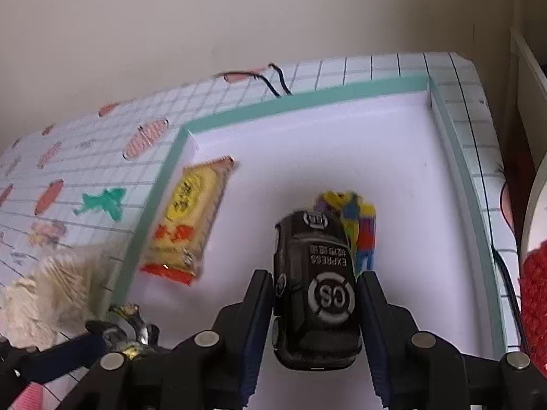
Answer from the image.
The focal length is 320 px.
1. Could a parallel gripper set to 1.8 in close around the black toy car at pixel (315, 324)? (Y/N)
Y
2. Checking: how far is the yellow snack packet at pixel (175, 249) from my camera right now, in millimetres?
Approximately 200 mm
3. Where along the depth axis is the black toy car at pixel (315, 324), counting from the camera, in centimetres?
Approximately 9.8 cm
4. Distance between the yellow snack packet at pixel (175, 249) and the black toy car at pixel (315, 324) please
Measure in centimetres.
Approximately 13.7 cm
